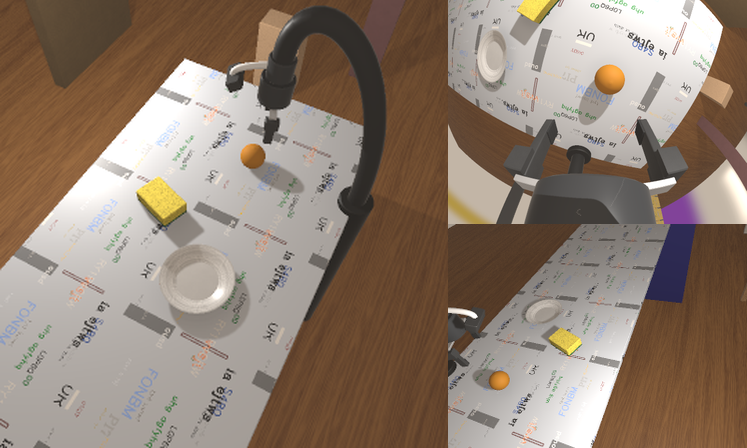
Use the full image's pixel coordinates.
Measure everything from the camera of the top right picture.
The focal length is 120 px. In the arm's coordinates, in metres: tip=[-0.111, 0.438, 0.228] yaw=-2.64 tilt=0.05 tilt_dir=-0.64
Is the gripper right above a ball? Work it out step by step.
Ball: at (609, 79)
Going straight down, the gripper lands at: (599, 86)
Gap right in the picture ≈ 0.020 m
Gap up in the picture ≈ 0.031 m
Picture right, in the arm's axes = (cos(yaw), sin(yaw)) = (cos(-2.64), sin(-2.64)) = (-0.877, -0.481)
Picture up, in the arm's axes = (-sin(yaw), cos(yaw)) = (0.481, -0.877)
Move = gap right × picture right + gap up × picture up = 0.020 × (-0.877, -0.481) + 0.031 × (0.481, -0.877) = (-0.003, -0.037) m
Target = tip + move = (-0.111, 0.438) + (-0.003, -0.037) = (-0.114, 0.401) m
Distance to move = √((-0.003)² + (-0.037)²) = 0.037 m
Lined up (within 0.02 m)? 0.037 ≥ 0.02, so no
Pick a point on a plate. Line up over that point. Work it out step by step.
Plate: at (492, 56)
Going straight down, the gripper lands at: (599, 86)
Gap right in the picture ≈ -0.348 m
Gap up in the picture ≈ 0.130 m
Picture right, in the arm's axes = (cos(yaw), sin(yaw)) = (cos(-2.64), sin(-2.64)) = (-0.877, -0.481)
Picture up, in the arm's axes = (-sin(yaw), cos(yaw)) = (0.481, -0.877)
Move = gap right × picture right + gap up × picture up = -0.348 × (-0.877, -0.481) + 0.130 × (0.481, -0.877) = (0.368, 0.053) m
Target = tip + move = (-0.111, 0.438) + (0.368, 0.053) = (0.257, 0.491) m
Distance to move = √(0.368² + 0.053²) = 0.372 m
Lined up before the move (within 0.02 m)? 0.372 ≥ 0.02, so no
